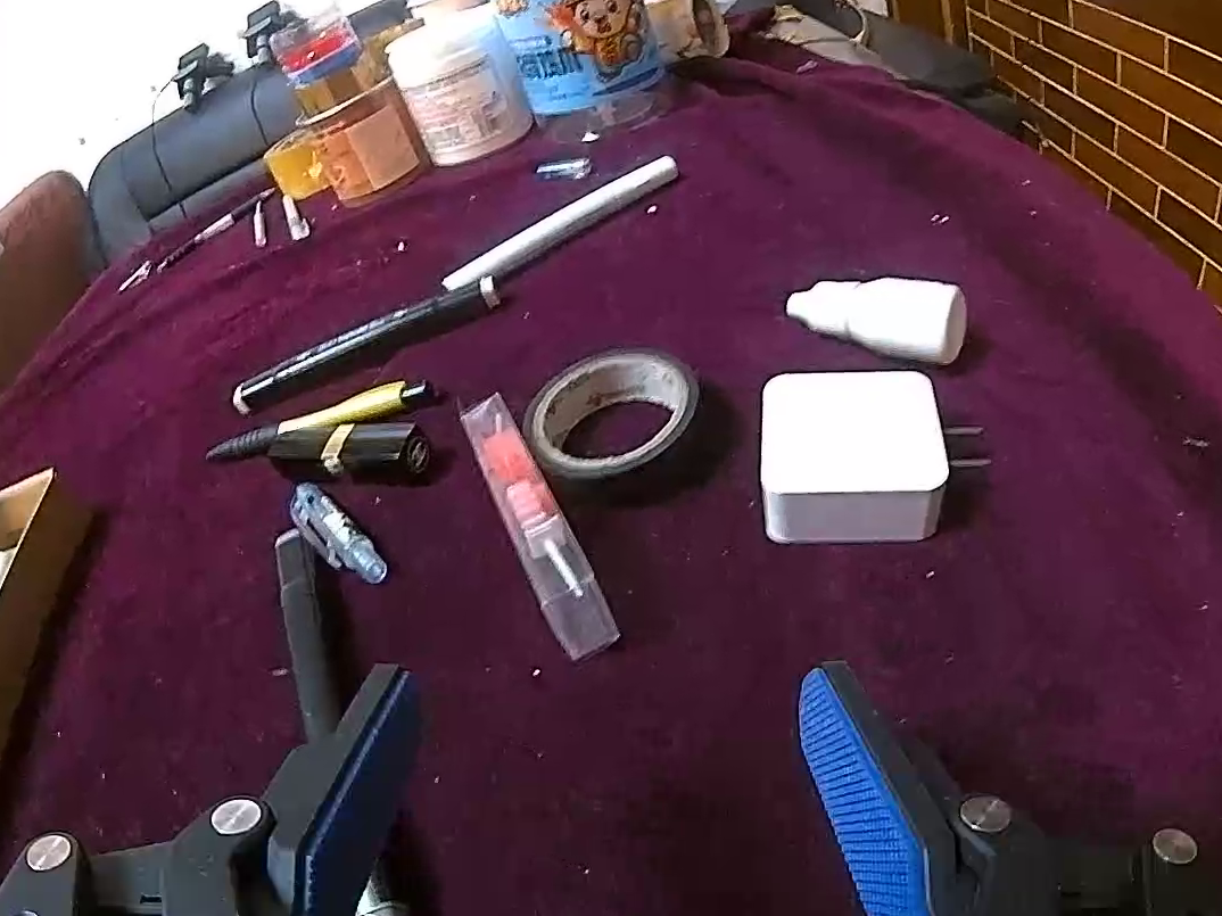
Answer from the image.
<question>After a horizontal flip of the image, would the black tape roll sit on the left side of the white squeeze bottle at (893,318)?</question>
<answer>No</answer>
<question>To shove the small box at (856,451) toward the middle of the image, which side of it do you press on, left or right?</question>
<answer>Right</answer>
<question>Looking at this photo, which side of the black tape roll holds the white squeeze bottle at (893,318), right or left?</question>
<answer>Right</answer>
<question>Hit the small box at (856,451) from its left side, as seen in the image: would it move toward the picture's middle?</question>
<answer>No</answer>
